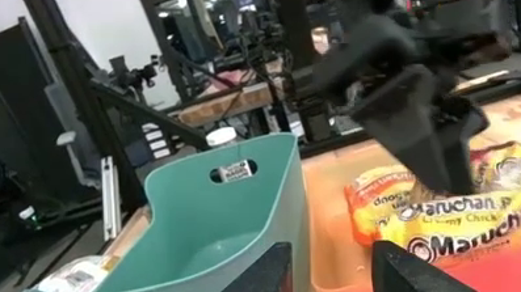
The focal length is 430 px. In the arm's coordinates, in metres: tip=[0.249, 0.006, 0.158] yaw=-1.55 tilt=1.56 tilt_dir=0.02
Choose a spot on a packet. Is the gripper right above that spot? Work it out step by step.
Packet: pixel (474, 215)
Where the gripper would land: below the image
Offset right in the image ≈ 0.077 m
Offset up in the image ≈ 0.153 m
Image right, in the arm's axes = (cos(yaw), sin(yaw)) = (cos(-1.55), sin(-1.55)) = (0.021, -1.000)
Image up, in the arm's axes = (-sin(yaw), cos(yaw)) = (1.000, 0.021)
Move = offset right · image right + offset up · image up = 0.077 · (0.021, -1.000) + 0.153 · (1.000, 0.021) = (0.155, -0.074) m
New position = tip + move = (0.249, 0.006) + (0.155, -0.074) = (0.404, -0.068) m
Distance to move = √(0.155² + (-0.074)²) = 0.172 m
Lined up (within 0.02 m)? 0.172 ≥ 0.02, so no
